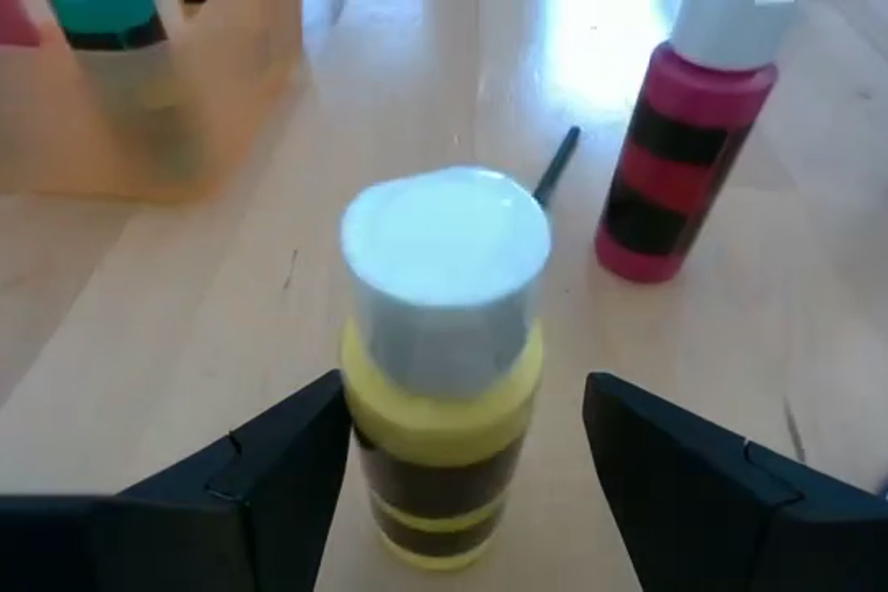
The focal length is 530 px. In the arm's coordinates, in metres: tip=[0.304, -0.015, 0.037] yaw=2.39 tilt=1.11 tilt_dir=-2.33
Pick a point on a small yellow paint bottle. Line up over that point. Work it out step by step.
Small yellow paint bottle: at (443, 410)
Where the gripper would land: (466, 394)
Offset right in the image ≈ -0.006 m
Offset up in the image ≈ -0.020 m
Image right, in the arm's axes = (cos(yaw), sin(yaw)) = (cos(2.39), sin(2.39)) = (-0.731, 0.683)
Image up, in the arm's axes = (-sin(yaw), cos(yaw)) = (-0.683, -0.731)
Move = offset right × image right + offset up × image up = -0.006 × (-0.731, 0.683) + (-0.020) × (-0.683, -0.731) = (0.018, 0.011) m
Goal = tip + move = (0.304, -0.015) + (0.018, 0.011) = (0.322, -0.004) m
Distance to move = √(0.018² + 0.011²) = 0.021 m
Already lined up (within 0.02 m)? 0.021 ≥ 0.02, so no
